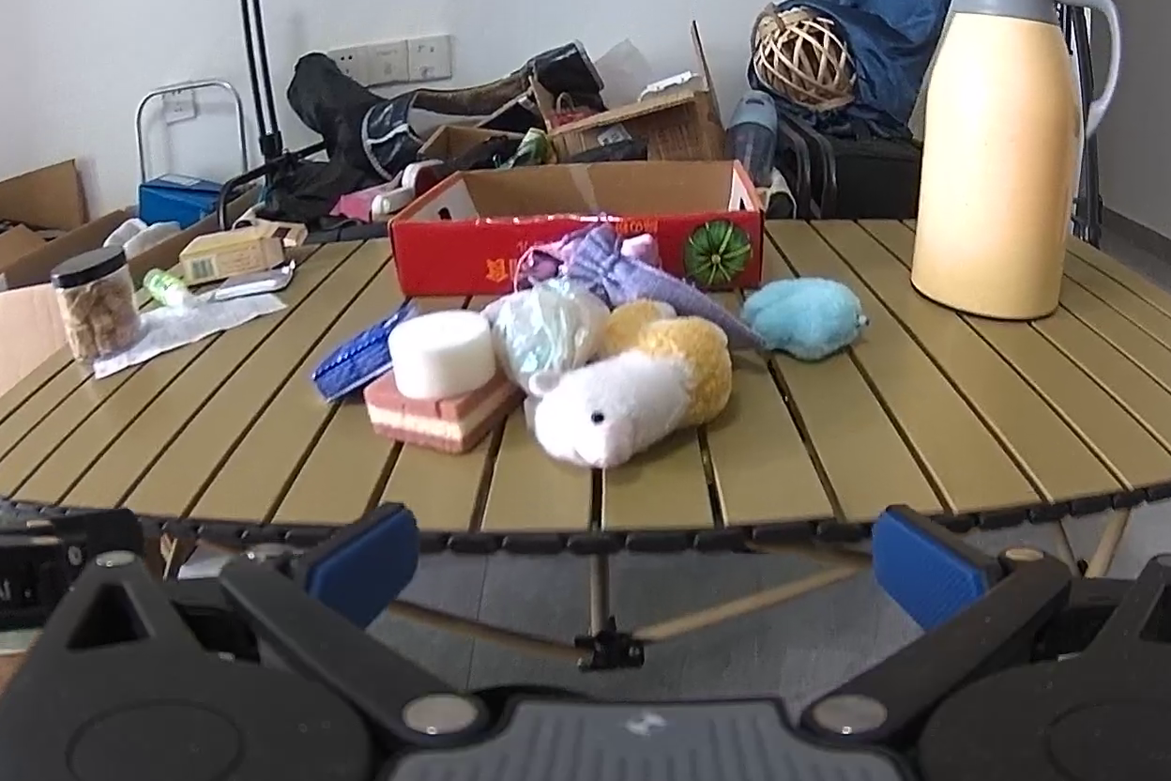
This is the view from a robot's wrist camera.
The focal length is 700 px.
[request] When the yellow thermos jug at (1003,136) is dragged toward the photo's centre, which side of it leads, right or left?
Options: right | left
[reply] left
[request] To touch the yellow thermos jug at (1003,136) and then the white foam cylinder at (442,352), should the gripper travel to the left or right?
Options: left | right
[reply] left
[request] To push the blue packet at (360,360) off the farther of the photo's left and right edges, which side of it do I poke, right or left?
Options: left | right
[reply] left
[request] With a close-up lens at one fixed working distance, which of the yellow thermos jug at (1003,136) or the white foam cylinder at (442,352) would take more scanning to image completely?
Options: the yellow thermos jug | the white foam cylinder
[reply] the yellow thermos jug
[request] If a hook dragged the blue packet at (360,360) horizontally until it reached the nearer side edge of the picture, would it move left or right?
Options: left | right
[reply] left
